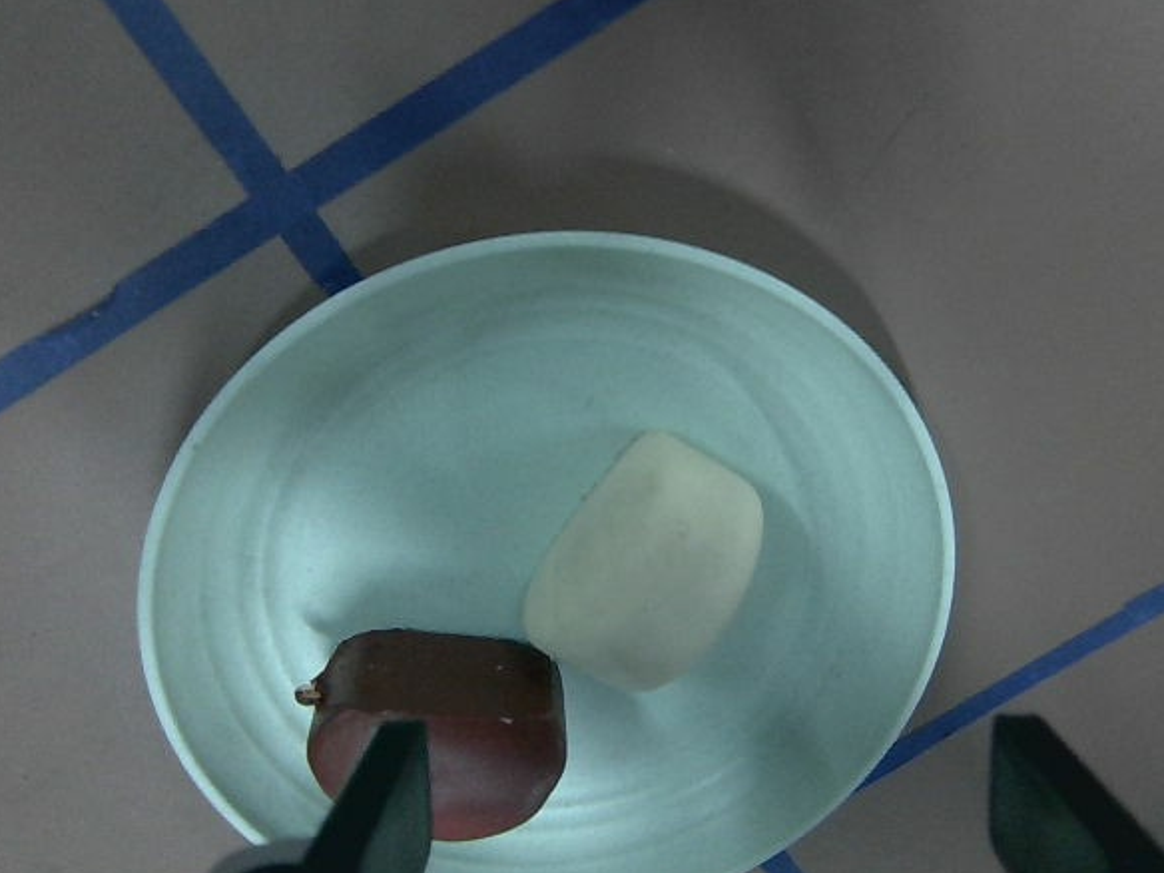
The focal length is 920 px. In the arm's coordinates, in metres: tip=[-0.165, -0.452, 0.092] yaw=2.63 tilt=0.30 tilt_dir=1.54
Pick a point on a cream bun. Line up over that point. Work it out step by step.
Cream bun: pixel (646, 563)
Spot straight below the gripper: (635, 526)
Gap right in the image: about 0.002 m
Gap up in the image: about -0.008 m
Image right, in the arm's axes = (cos(yaw), sin(yaw)) = (cos(2.63), sin(2.63)) = (-0.872, 0.490)
Image up, in the arm's axes = (-sin(yaw), cos(yaw)) = (-0.490, -0.872)
Move = gap right * image right + gap up * image up = 0.002 * (-0.872, 0.490) + (-0.008) * (-0.490, -0.872) = (0.002, 0.008) m
New position = tip + move = (-0.165, -0.452) + (0.002, 0.008) = (-0.163, -0.444) m
Length of the move = sqrt(0.002^2 + 0.008^2) = 0.008 m
Lined up to begin with (within 0.02 m)? 0.008 < 0.02, so yes
